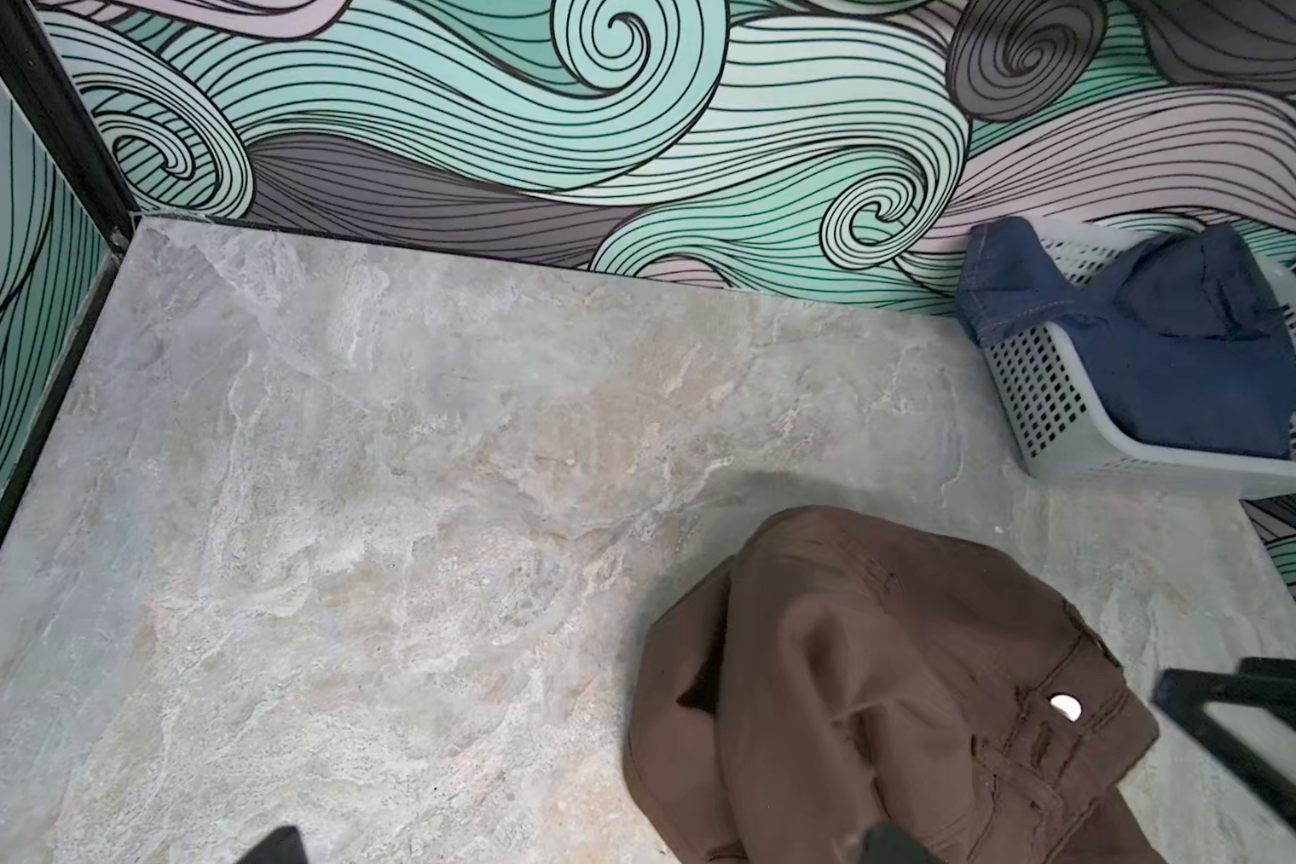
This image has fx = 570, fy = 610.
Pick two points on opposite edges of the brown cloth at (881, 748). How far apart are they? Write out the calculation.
Physical size ≈ 31.8 cm
Opposite edges: (649, 818), (1123, 676)
Apparent size = √((1123 - 649)² + (818 - 676)²) = 495 px
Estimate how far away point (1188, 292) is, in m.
0.578
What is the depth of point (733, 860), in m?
0.364
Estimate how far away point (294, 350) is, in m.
0.490
